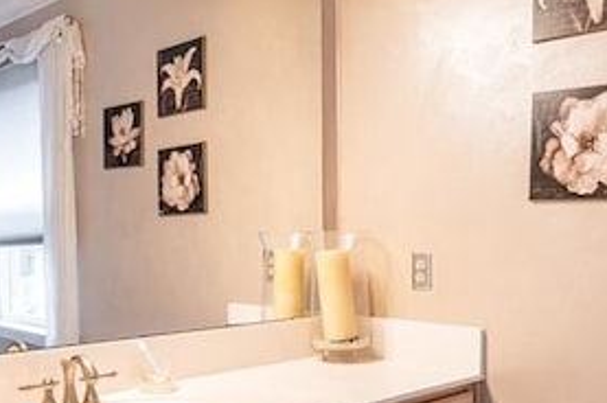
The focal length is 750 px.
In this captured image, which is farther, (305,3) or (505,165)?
(305,3)

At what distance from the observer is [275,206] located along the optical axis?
2.40 meters

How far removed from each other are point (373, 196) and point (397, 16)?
564 millimetres

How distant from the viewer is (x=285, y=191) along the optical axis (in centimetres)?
242

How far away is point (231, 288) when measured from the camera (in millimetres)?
2265

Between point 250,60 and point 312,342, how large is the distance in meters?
0.92

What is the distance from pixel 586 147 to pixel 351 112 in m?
0.83

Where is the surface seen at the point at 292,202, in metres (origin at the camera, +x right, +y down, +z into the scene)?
(-0.03, 0.01, 2.43)

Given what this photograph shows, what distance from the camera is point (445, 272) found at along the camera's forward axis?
2230mm

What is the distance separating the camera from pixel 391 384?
6.53ft

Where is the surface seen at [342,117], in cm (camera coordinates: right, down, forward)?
(13, -28, 254)

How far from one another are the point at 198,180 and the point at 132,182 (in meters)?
0.22

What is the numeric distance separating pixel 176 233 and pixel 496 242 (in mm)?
914

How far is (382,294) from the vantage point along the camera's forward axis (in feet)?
7.89

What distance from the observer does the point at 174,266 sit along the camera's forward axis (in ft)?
6.97

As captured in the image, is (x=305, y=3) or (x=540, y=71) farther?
(x=305, y=3)

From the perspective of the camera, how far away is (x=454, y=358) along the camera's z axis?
219 centimetres

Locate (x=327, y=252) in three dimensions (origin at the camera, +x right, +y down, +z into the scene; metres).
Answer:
(0.08, 0.17, 2.36)

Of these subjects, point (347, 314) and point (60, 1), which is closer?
point (60, 1)

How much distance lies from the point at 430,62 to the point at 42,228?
1209 millimetres

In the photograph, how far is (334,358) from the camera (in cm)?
233
